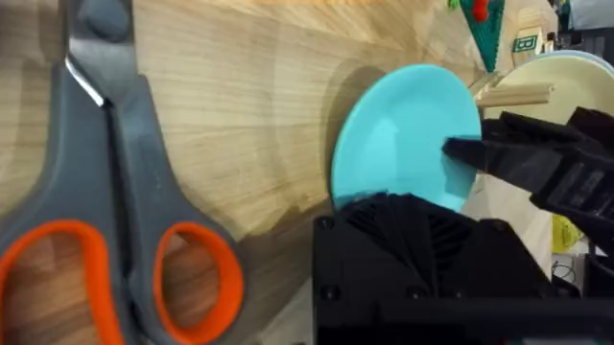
The depth at the spot at pixel (528,86) is 31.9cm.
The distance between the lens and the spot at pixel (166,53) is 11.6cm.
In the real scene, the spot at pixel (166,53) and the spot at pixel (528,86) are separated by 32.4cm, point to point.
The estimated distance from the spot at pixel (186,65) to the spot at pixel (573,153) is 19.5cm.
Looking through the camera, the spot at pixel (186,65) is about 12.2cm away.
From the look of it, the spot at pixel (277,141) is 15.6cm from the camera.
Comparing how far the spot at pixel (197,275) and the spot at pixel (573,153) are from the camera, the farther is the spot at pixel (573,153).
The spot at pixel (360,93) lies at roughly 20.6cm from the camera.
